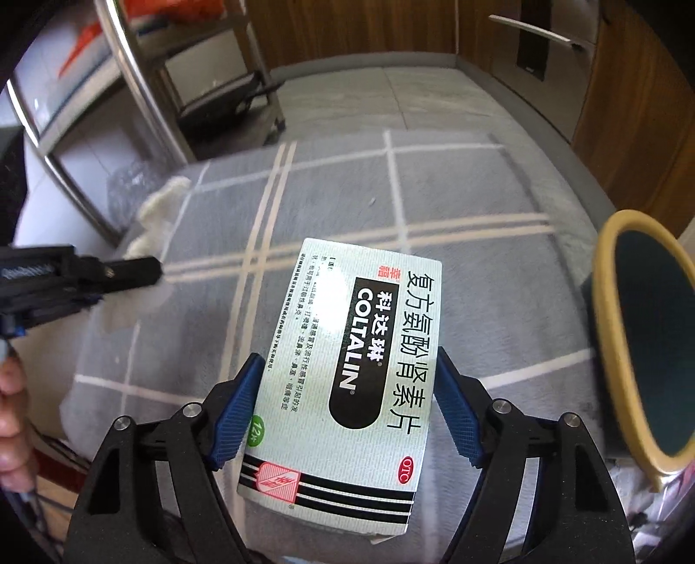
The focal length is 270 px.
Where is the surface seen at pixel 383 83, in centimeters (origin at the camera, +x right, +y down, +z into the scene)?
(16.0, -92.5, 94.9)

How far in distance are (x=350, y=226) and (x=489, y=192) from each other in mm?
136

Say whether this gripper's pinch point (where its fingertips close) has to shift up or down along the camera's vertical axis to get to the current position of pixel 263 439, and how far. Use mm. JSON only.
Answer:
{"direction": "down", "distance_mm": 22}

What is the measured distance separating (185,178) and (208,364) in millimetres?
284

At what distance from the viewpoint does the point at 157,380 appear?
0.552ft

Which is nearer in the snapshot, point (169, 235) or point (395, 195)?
point (395, 195)

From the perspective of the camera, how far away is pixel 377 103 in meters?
0.821

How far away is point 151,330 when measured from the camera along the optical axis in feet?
0.634

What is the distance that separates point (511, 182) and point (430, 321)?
0.671 ft

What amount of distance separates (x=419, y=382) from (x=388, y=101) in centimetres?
104.5

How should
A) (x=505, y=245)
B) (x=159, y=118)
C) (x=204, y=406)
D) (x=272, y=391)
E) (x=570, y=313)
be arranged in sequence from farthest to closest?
(x=159, y=118) > (x=505, y=245) > (x=570, y=313) > (x=272, y=391) > (x=204, y=406)

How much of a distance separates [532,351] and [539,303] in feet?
0.123

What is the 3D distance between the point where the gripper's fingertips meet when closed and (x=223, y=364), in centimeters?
10.1

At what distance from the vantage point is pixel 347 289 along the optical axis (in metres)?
0.119

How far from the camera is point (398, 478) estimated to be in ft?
0.256

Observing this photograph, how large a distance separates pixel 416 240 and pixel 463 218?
49mm

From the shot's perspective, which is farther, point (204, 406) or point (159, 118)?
point (159, 118)

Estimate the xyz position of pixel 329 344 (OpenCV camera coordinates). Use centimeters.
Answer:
(-0.7, 2.3, 10.6)

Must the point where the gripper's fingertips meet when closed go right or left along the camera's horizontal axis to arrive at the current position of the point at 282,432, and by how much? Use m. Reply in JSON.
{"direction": "left", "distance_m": 0.026}

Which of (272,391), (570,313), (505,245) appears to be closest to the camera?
(272,391)

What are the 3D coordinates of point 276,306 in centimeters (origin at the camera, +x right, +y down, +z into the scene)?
(-5.2, 1.5, 19.0)

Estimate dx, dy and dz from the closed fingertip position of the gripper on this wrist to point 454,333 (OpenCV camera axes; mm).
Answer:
(67, -7, 30)

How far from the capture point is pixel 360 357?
0.104 m

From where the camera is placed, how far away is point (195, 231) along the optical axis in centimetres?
24.7

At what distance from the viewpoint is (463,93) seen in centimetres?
84.3

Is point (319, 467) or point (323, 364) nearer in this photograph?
point (319, 467)

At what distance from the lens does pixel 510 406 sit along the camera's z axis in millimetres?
70
